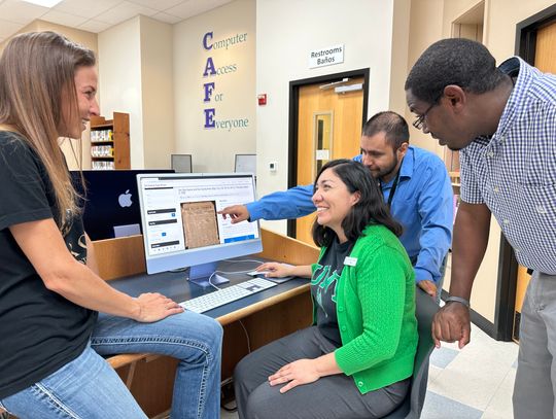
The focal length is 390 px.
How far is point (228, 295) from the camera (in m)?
1.452
